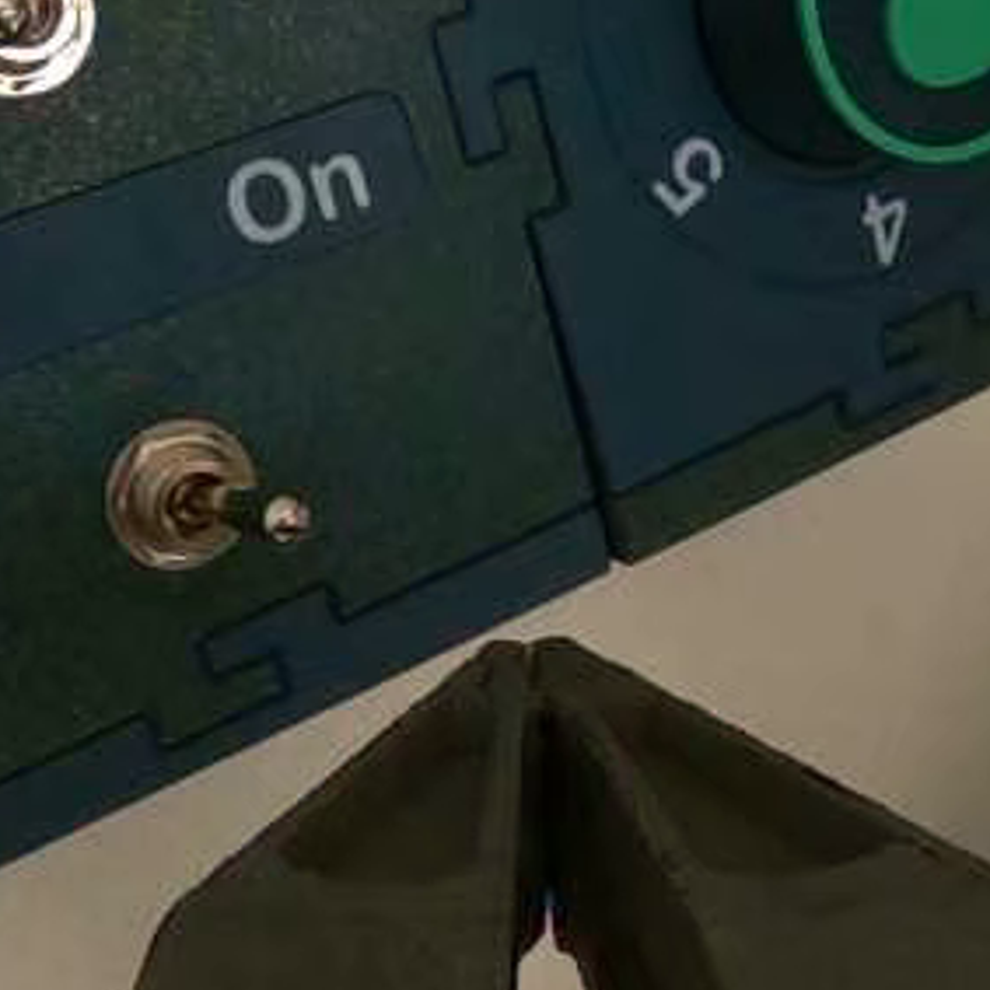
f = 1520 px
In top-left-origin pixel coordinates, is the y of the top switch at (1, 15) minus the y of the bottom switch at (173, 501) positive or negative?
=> Negative
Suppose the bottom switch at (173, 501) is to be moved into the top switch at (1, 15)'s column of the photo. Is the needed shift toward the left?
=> Yes
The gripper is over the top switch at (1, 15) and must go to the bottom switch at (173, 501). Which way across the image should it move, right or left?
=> Right
